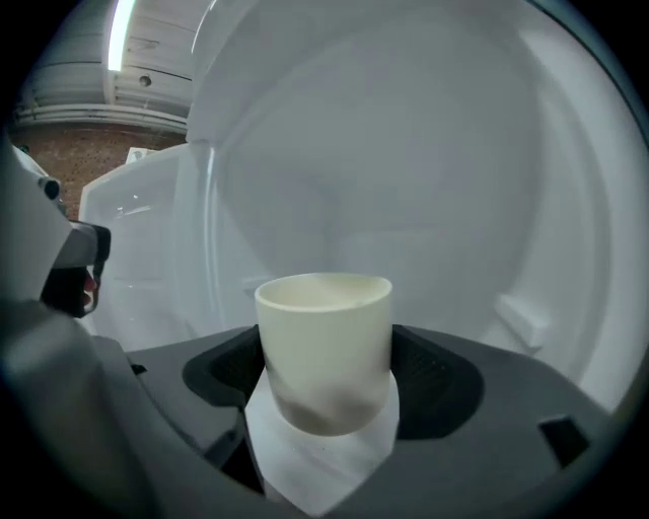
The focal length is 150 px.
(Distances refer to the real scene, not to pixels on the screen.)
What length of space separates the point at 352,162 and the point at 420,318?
0.234 meters

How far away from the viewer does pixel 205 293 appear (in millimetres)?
153

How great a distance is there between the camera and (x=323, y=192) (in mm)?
209

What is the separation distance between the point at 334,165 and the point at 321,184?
0.031m

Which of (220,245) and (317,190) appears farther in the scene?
(317,190)

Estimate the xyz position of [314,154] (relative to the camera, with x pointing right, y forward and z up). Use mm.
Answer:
(-14, 176, 130)

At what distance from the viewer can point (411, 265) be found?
0.186 metres

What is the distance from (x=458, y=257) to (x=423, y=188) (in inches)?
3.83

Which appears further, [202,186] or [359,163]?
[359,163]

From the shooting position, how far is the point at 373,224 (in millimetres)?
201

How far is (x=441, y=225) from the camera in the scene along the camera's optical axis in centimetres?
16.0

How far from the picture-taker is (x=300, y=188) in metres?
0.200

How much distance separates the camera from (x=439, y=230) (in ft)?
0.533

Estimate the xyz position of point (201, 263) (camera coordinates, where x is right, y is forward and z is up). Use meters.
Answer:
(-0.145, 0.150, -0.009)

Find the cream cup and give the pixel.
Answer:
(325,345)

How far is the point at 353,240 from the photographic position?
215mm

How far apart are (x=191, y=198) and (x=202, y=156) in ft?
0.177
